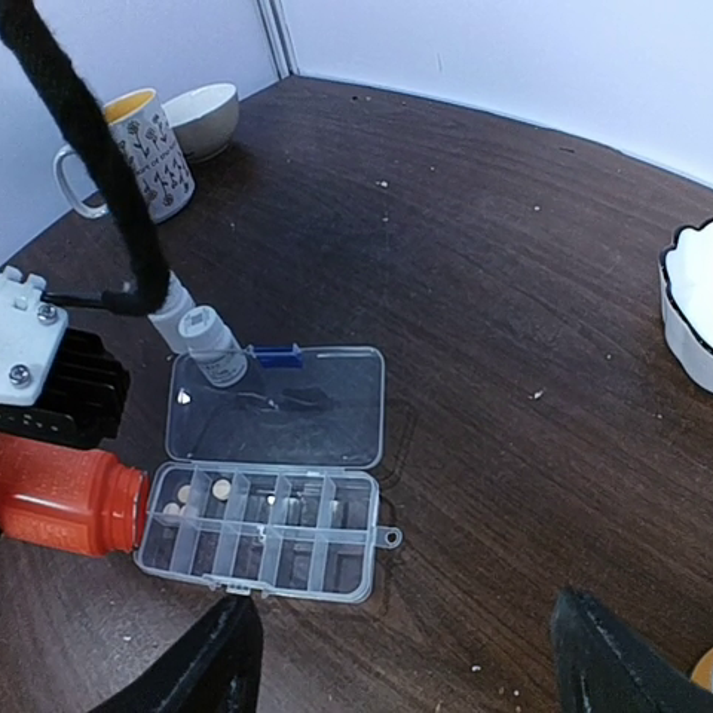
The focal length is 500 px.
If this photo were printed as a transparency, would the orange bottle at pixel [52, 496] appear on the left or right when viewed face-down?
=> right
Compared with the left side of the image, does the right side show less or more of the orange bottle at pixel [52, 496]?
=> less
